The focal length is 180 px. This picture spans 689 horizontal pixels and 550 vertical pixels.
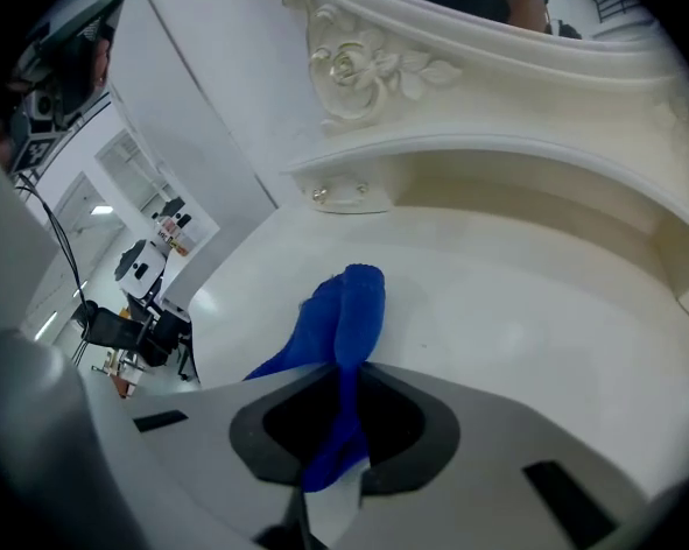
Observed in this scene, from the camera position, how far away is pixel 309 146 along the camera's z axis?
0.382 meters

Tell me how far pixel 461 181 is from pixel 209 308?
45.7 cm

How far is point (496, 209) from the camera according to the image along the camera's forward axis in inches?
6.38

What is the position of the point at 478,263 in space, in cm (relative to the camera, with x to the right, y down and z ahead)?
(12.0, -1.0, 13.6)

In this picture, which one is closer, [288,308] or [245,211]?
[288,308]

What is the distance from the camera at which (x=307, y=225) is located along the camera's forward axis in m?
0.294

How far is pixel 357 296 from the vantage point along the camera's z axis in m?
0.117

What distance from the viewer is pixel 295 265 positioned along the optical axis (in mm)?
237

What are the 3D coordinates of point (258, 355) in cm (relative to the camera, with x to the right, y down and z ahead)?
(-9.2, 8.6, 16.7)

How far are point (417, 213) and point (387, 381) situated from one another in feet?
0.643

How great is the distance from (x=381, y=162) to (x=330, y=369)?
20.7 cm

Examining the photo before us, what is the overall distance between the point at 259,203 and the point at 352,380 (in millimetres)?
790

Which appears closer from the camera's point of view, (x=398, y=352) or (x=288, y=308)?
(x=398, y=352)

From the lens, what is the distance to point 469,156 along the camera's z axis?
179 mm

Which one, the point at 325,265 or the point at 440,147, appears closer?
the point at 440,147

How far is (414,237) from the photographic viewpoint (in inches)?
7.27

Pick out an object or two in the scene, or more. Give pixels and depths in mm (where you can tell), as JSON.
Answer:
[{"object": "raised ledge", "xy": [494, 182], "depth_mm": 178}, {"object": "blue cloth", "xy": [339, 321]}]

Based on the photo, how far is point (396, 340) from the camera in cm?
12.8
